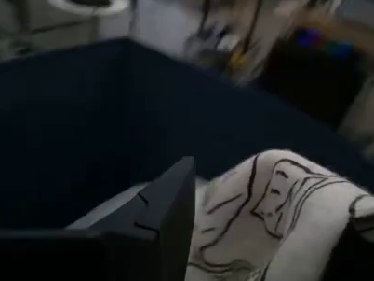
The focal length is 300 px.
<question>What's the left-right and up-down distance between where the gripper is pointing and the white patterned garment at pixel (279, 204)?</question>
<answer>right 1.3 cm; down 0.4 cm</answer>
